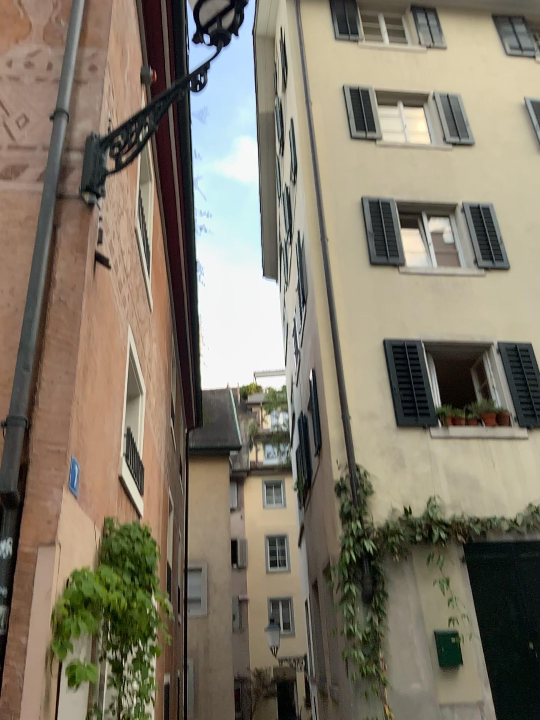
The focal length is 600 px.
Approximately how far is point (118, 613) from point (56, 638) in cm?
55

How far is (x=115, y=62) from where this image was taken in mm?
3916

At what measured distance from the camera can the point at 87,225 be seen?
3.34 m

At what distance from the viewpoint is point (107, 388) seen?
12.9 feet

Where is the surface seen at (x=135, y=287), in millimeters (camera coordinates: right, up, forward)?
(-973, 509, 4320)

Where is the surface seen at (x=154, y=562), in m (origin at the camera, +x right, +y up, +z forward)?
(-0.77, -1.35, 3.99)

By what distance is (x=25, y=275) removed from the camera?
3092mm

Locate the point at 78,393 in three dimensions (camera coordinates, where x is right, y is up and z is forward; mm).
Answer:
(-952, -177, 2992)

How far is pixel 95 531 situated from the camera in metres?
3.54

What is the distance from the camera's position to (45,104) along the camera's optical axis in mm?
3654

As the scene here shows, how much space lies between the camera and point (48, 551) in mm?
2486

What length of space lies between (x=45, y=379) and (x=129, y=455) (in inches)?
56.1

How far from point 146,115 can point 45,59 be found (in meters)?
1.08

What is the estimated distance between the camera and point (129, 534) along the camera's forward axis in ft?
12.5

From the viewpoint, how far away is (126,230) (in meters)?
4.14
